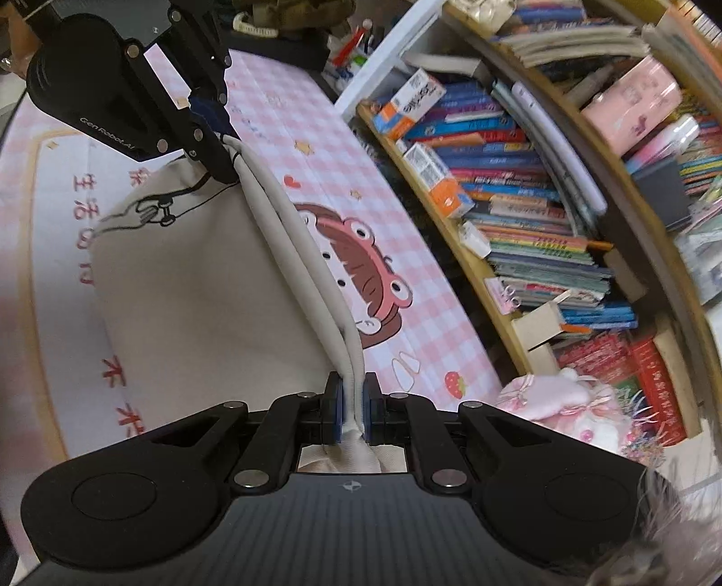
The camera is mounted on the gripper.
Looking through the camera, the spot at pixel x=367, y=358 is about 13.4 in away.
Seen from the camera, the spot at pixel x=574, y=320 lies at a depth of 17.6 in.
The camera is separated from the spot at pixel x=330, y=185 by 18.1 in.
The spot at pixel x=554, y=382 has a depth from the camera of 15.0 in.
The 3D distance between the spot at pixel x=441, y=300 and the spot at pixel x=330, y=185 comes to 9.1 in.
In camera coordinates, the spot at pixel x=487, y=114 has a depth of 19.5 in.
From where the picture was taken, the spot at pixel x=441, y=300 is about 18.8 in away.
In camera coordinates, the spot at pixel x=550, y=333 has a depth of 17.5 in.
